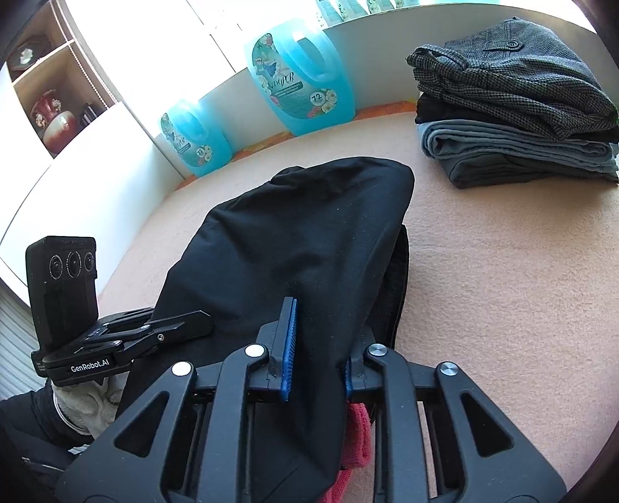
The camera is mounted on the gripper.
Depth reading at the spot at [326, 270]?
5.0 in

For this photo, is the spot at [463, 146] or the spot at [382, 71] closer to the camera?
the spot at [463, 146]

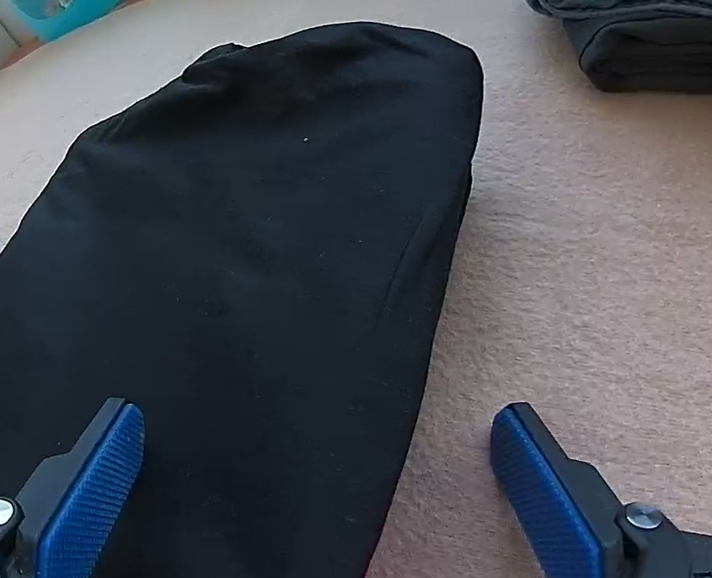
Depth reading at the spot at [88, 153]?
7.5 in

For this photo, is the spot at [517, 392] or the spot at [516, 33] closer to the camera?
the spot at [517, 392]

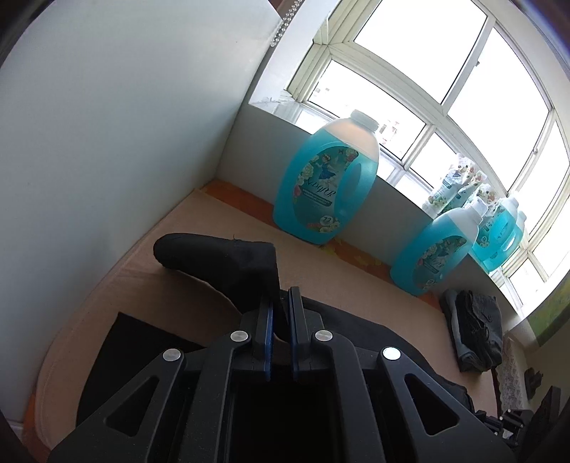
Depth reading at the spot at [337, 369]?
2.2 in

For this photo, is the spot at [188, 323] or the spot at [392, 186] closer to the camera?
the spot at [188, 323]

